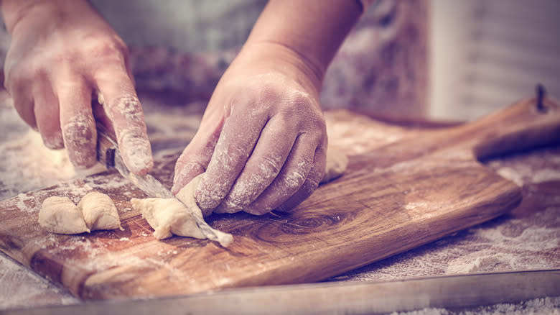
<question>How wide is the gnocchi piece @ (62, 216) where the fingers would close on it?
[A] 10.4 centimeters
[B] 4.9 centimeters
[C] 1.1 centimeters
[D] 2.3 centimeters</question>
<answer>D</answer>
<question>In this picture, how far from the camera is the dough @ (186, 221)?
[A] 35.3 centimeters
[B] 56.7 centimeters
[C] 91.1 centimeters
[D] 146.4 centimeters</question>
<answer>A</answer>
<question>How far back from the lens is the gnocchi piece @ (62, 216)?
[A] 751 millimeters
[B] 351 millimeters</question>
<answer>B</answer>
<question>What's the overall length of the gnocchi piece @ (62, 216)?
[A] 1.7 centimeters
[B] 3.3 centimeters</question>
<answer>B</answer>
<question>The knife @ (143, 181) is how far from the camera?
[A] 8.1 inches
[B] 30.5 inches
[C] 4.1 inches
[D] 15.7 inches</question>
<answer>D</answer>
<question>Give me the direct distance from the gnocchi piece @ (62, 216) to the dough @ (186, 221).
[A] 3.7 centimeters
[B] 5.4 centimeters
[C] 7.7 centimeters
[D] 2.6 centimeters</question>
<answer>C</answer>
